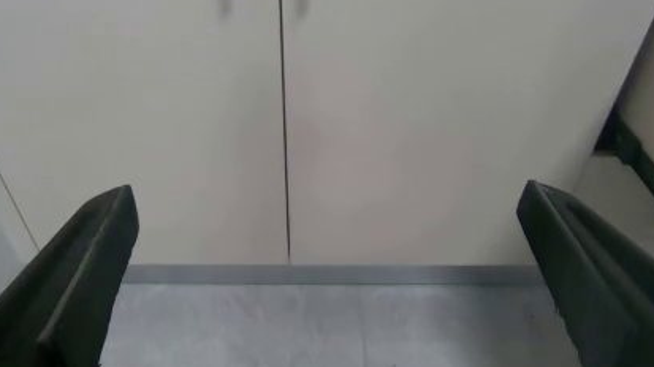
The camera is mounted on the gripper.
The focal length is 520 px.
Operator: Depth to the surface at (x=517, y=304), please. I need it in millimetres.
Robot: Close to 958 millimetres.
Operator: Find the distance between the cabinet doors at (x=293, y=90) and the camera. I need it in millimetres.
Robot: Roughly 644 millimetres.
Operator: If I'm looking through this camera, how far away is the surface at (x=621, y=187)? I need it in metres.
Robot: The surface at (x=621, y=187) sits about 0.763 metres away.
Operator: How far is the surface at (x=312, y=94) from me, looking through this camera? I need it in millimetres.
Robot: About 647 millimetres from the camera.
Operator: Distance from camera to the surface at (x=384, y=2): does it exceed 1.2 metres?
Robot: no
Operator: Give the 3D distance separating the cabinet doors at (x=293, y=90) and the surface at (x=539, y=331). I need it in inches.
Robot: Straight line: 24.3 inches.
